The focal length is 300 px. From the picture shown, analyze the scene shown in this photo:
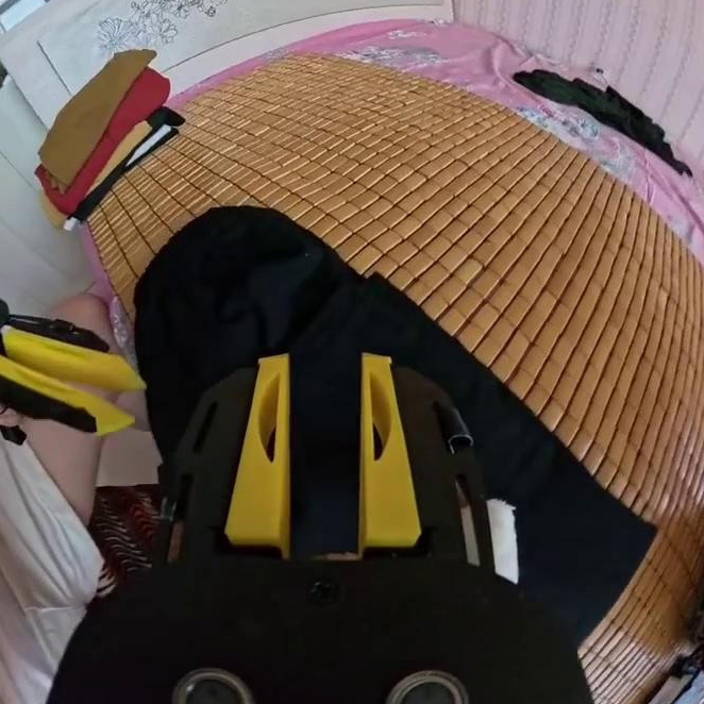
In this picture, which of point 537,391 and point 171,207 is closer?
point 537,391

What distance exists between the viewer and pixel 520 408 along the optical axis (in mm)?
296

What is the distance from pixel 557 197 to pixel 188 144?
30.41 inches

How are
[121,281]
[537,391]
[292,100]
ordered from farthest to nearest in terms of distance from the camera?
[292,100], [121,281], [537,391]

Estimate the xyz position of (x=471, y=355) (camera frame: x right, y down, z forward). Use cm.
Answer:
(13.2, 0.4, 31.7)

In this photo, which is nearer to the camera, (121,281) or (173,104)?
(121,281)

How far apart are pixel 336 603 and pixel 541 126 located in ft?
2.938

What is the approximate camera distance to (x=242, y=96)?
60.1 cm

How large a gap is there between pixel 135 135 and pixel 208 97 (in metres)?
0.332

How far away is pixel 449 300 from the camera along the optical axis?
1.138 ft

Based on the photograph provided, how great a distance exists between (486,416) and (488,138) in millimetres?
543

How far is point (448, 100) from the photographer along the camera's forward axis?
0.546m

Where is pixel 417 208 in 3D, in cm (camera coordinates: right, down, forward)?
(9.8, -20.8, 40.5)

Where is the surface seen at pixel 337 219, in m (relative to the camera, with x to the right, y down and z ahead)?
(-0.018, -0.184, 0.393)

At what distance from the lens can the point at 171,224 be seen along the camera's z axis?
16.53 inches

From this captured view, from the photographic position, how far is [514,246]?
38.0cm

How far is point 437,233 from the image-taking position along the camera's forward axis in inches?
15.25

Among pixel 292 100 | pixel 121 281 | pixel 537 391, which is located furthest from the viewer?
pixel 292 100

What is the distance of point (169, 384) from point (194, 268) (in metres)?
0.150

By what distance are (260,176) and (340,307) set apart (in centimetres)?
31.5

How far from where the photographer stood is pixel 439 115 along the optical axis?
511 millimetres

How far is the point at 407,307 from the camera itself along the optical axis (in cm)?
33.4
